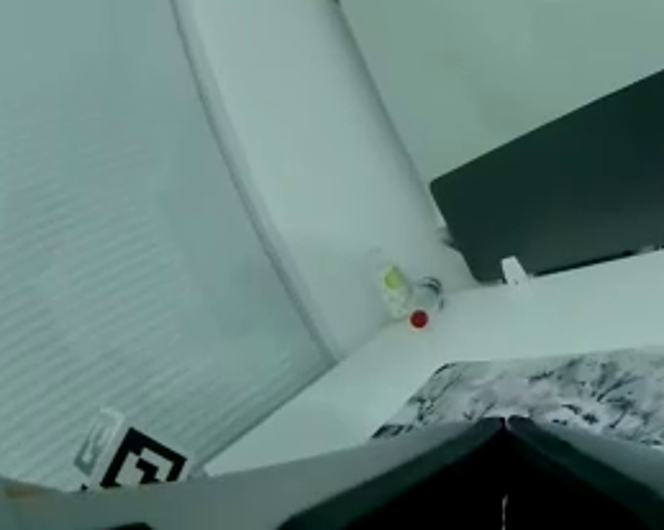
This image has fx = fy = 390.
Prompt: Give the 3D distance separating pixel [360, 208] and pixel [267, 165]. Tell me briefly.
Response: It's about 9.2 inches.

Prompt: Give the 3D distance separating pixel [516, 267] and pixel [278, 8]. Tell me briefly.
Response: It's about 34.4 inches.

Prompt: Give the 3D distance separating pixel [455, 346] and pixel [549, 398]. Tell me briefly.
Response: It's about 9.8 inches.

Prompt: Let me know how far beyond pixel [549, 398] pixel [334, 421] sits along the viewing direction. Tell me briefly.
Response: Pixel [334, 421] sits 10.1 inches further back.

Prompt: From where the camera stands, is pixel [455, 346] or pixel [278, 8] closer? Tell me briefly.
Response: Pixel [455, 346] is nearer the lens.

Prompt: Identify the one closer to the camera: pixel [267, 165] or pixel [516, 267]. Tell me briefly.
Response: Pixel [516, 267], I think.

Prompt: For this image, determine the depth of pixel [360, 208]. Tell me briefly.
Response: Pixel [360, 208] sits about 37.4 inches away.

